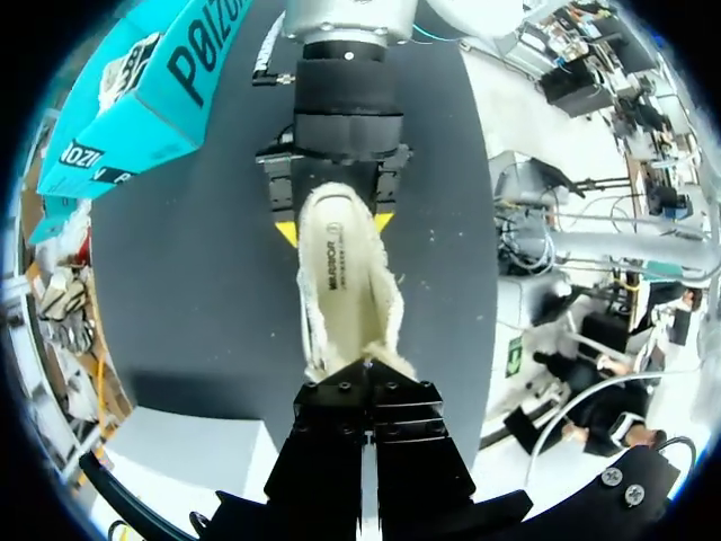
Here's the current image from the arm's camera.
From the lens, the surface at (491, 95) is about 41.4 in away.
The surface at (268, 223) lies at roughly 9.9 in from the camera.
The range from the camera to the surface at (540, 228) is 33.2 in.
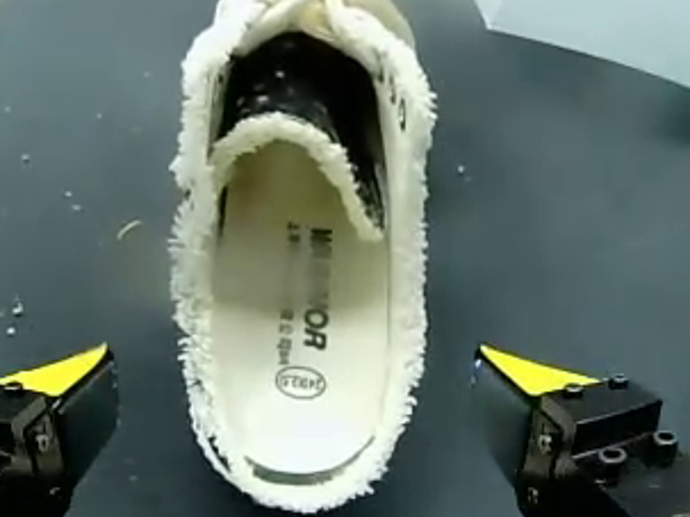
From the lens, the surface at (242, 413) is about 5.8 in away.
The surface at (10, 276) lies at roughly 6.9 in from the camera.
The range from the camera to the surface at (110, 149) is 8.4 in.
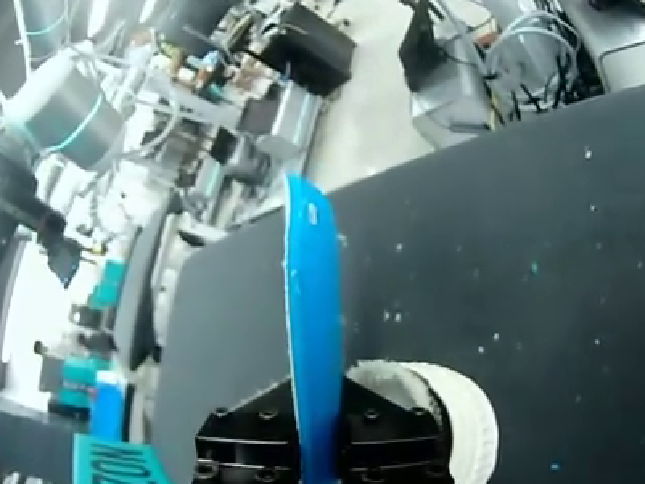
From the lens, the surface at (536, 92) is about 30.2 in away.
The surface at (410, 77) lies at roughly 33.2 in from the camera.
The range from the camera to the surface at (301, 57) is 75.0 in.
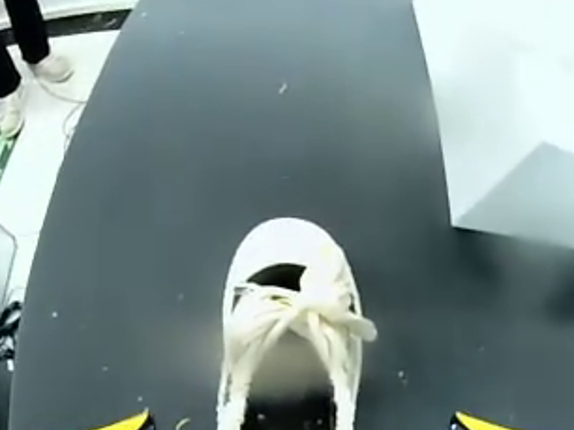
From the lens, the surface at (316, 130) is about 14.8 in away.
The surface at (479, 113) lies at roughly 12.1 in from the camera.
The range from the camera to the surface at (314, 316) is 8.5 in.
